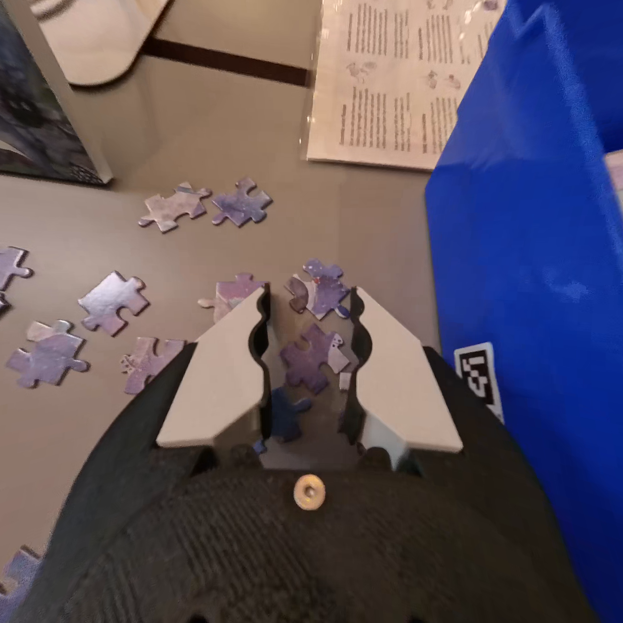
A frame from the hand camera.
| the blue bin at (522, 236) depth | 9 centimeters |
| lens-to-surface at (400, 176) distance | 18 centimeters |
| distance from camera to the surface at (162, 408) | 7 centimeters |
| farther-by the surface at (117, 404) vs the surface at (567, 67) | 7 centimeters |
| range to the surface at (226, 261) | 16 centimeters |
